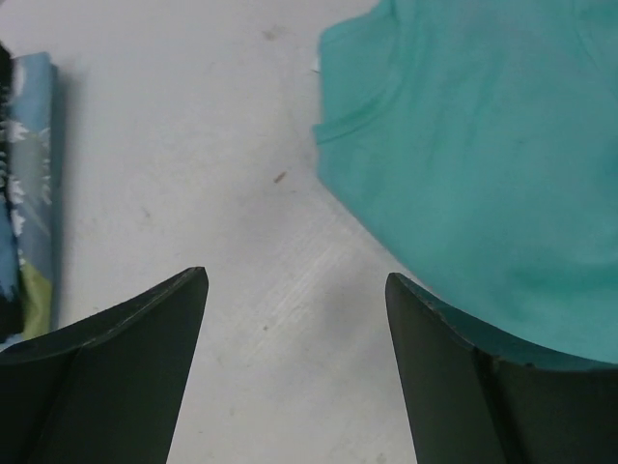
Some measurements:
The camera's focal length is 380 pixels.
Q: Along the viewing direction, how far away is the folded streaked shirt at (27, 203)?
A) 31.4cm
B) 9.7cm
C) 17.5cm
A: A) 31.4cm
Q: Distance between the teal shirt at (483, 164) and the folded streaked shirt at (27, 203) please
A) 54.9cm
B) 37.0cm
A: B) 37.0cm
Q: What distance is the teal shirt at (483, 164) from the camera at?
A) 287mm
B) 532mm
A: A) 287mm
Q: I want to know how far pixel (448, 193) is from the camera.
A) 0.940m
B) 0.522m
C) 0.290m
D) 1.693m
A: C) 0.290m
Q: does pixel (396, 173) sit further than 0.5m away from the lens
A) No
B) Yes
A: A) No
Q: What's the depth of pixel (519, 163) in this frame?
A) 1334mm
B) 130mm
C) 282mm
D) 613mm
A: C) 282mm
